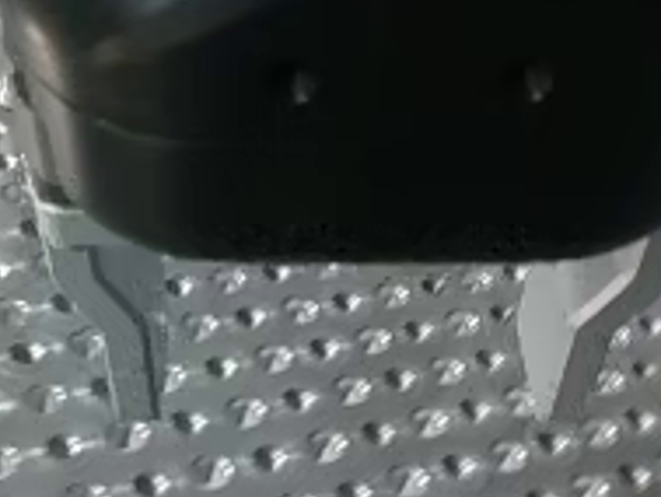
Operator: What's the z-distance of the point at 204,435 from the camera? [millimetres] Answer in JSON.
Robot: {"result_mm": 229}
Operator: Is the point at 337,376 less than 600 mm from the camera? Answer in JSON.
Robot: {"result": true}
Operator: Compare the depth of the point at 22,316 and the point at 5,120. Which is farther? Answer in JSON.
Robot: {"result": "point at 5,120"}
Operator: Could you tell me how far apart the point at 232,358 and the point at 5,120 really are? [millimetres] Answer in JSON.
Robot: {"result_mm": 105}
